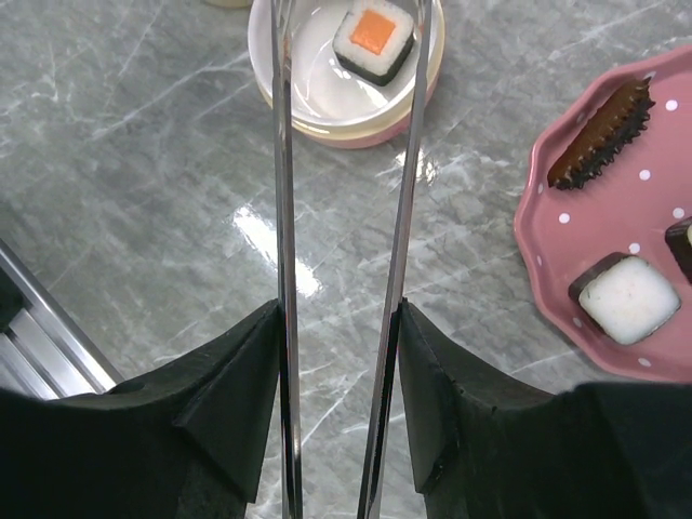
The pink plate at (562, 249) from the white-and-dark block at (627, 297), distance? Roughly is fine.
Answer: Roughly 2 inches in a straight line.
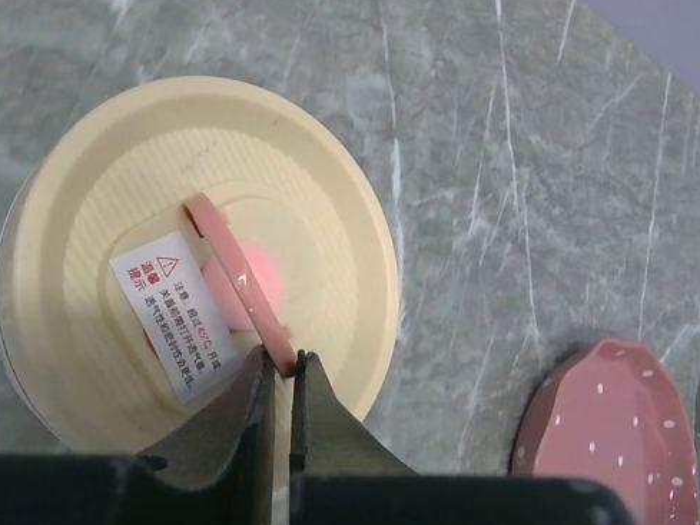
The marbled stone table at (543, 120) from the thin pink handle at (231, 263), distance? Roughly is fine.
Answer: Roughly 12 inches in a straight line.
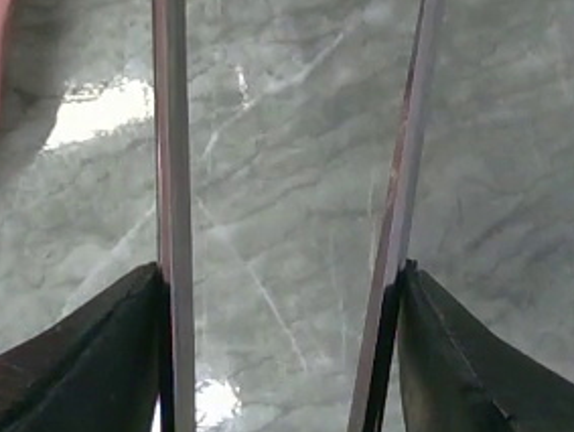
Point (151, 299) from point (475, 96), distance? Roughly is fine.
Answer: Roughly 5 inches in a straight line.
